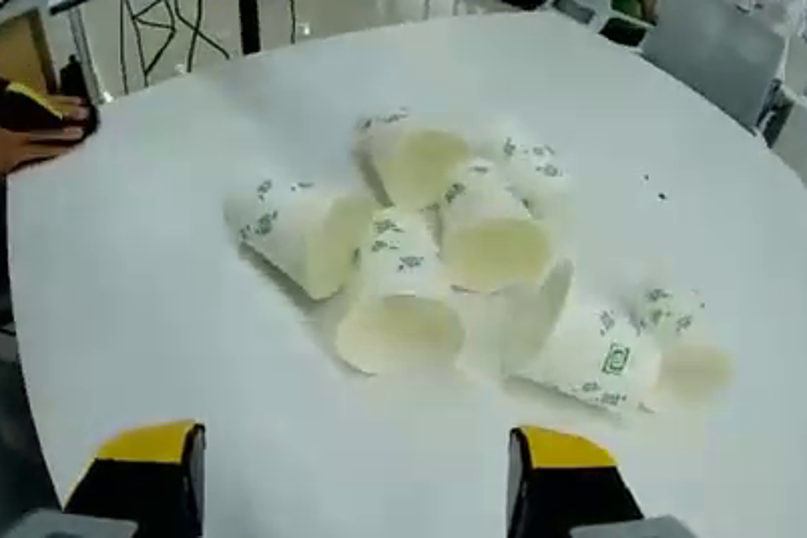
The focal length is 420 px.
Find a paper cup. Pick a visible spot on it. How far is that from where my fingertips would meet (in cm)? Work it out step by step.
Where the fingertips would meet: pixel (388, 398), depth ≈ 12.8 cm
Paper cup: pixel (308, 227), depth ≈ 25.0 cm
Ahead = object depth − fingertip depth = 25.0 − 12.8 = 12.2 cm
Right of the fingertips ≈ -3.8 cm
Down from the fingertips ≈ -5.5 cm
Straight-line distance = √(ahead² + right² + down²) = √(12.2² + (-3.8)² + (-5.5)²) = 13.9 cm
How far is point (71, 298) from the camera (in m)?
0.256
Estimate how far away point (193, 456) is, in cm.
8.8
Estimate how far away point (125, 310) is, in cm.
25.6
